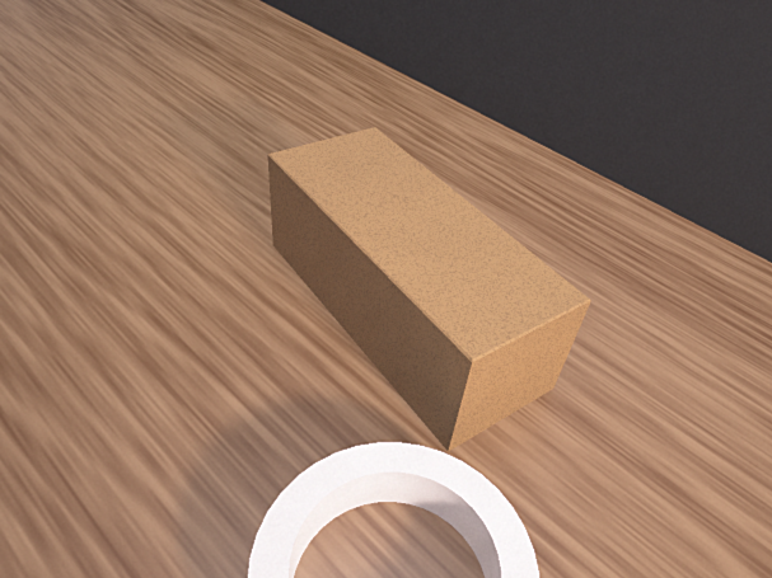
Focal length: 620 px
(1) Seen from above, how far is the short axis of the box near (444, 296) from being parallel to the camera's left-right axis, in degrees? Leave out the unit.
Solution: 39
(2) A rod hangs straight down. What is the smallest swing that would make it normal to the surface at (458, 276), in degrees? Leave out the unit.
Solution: 0
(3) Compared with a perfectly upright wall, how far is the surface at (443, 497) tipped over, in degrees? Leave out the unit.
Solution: 0
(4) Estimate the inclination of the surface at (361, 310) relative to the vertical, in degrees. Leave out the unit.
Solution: 0
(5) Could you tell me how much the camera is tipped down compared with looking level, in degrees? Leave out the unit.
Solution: 42
